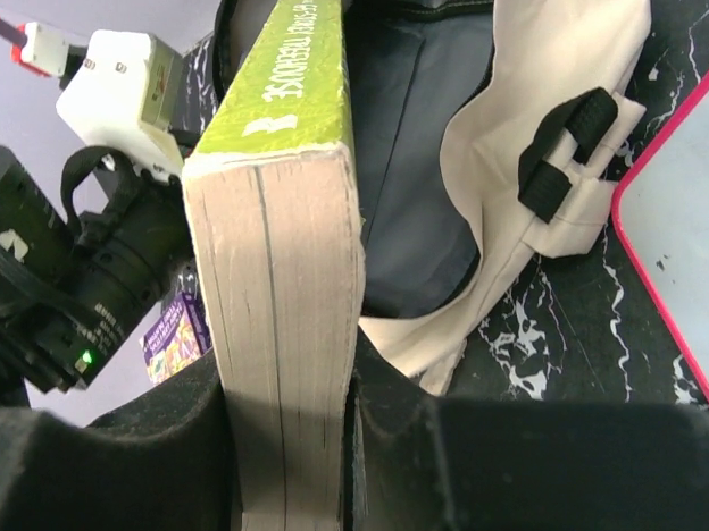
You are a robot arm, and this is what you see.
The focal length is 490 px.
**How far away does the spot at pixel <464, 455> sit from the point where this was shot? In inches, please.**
Approximately 1.3in.

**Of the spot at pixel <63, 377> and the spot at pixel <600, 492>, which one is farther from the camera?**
Farther: the spot at pixel <63, 377>

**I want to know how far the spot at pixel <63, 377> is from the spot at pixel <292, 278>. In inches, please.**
Looks like 8.4in.

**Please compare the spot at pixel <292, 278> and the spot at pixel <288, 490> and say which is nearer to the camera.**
The spot at pixel <292, 278> is closer.

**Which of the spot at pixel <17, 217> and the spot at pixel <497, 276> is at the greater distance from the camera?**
The spot at pixel <497, 276>, by depth.

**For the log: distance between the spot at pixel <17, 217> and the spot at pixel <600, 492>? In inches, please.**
9.0in

